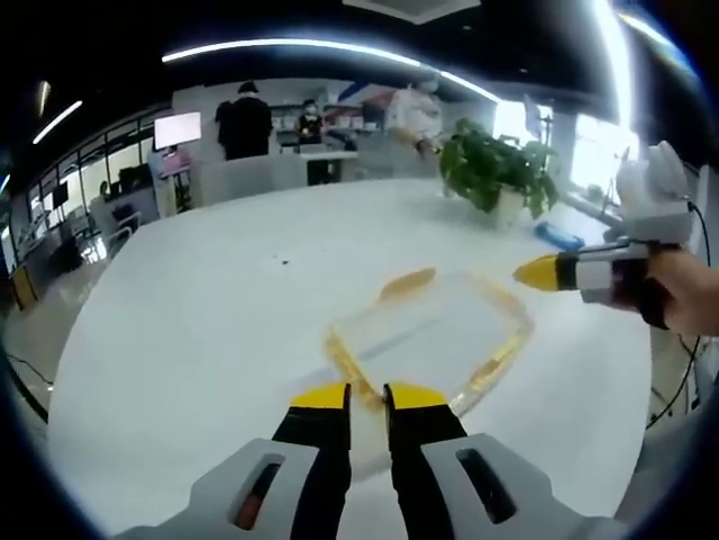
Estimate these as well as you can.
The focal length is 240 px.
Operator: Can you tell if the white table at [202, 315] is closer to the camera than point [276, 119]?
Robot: yes
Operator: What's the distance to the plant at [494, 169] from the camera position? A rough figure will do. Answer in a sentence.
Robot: The depth at the plant at [494, 169] is 20 inches.
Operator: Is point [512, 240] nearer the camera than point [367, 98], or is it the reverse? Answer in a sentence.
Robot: Weighing point [512, 240] against point [367, 98] for camera distance, the nearer is point [512, 240].
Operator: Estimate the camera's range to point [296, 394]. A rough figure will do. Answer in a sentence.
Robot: The z-distance from the camera to point [296, 394] is 8 inches.
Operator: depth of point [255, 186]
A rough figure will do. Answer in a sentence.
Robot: The photo places point [255, 186] at a depth of 32 inches.
